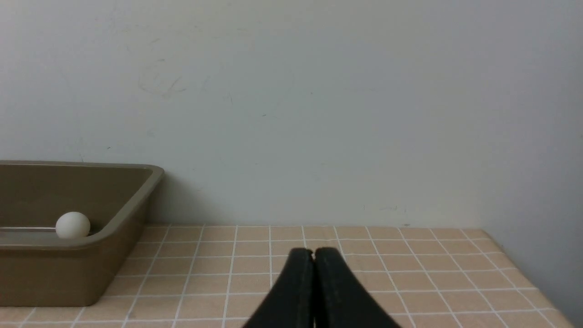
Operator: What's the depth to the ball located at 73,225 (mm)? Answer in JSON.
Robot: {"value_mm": 541}
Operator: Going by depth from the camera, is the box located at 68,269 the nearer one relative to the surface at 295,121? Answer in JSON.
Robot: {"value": true}
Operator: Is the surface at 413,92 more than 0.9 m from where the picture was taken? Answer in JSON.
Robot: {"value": false}
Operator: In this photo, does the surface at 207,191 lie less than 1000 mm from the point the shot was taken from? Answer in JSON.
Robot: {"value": true}
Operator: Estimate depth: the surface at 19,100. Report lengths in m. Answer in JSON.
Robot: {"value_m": 0.559}
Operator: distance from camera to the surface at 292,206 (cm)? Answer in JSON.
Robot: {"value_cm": 60.8}
